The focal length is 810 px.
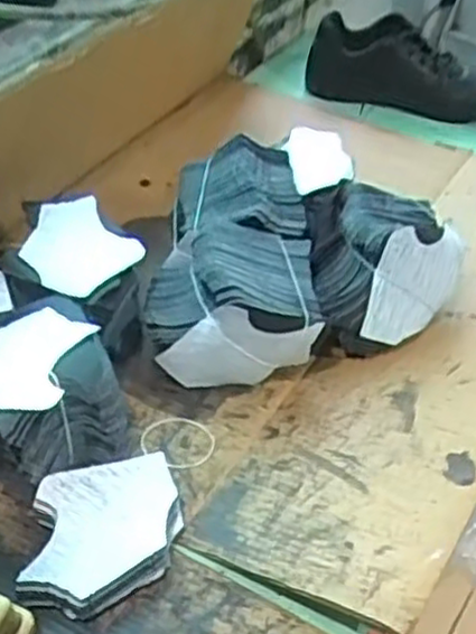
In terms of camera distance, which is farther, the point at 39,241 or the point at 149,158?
the point at 149,158

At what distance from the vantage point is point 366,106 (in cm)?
114.2

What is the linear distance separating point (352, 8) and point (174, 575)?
1.280m

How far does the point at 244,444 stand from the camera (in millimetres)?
693

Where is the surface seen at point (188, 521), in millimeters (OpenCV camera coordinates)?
(-40, 165, 632)

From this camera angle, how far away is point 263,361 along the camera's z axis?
28.48 inches

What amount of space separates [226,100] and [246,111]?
3.4 cm

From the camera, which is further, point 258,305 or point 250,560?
point 258,305

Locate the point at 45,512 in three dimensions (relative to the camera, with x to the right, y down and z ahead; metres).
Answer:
(-0.148, 0.149, 0.598)

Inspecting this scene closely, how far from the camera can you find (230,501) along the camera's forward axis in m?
0.645

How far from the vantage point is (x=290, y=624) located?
22.36 inches

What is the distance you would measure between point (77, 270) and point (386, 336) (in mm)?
289

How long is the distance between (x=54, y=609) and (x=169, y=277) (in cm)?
34.3

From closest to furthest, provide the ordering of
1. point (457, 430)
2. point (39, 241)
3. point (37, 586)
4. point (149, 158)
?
point (37, 586), point (457, 430), point (39, 241), point (149, 158)

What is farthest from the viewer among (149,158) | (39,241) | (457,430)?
(149,158)

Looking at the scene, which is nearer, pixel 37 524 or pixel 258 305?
pixel 37 524

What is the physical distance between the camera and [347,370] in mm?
760

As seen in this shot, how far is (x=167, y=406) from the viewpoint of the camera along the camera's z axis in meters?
0.723

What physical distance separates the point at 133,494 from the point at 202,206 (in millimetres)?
295

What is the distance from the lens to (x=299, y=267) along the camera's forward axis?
73.6cm

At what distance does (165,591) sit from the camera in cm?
58.1

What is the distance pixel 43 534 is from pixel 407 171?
0.726 meters

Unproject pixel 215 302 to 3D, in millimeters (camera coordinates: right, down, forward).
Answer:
(-19, -9, 688)
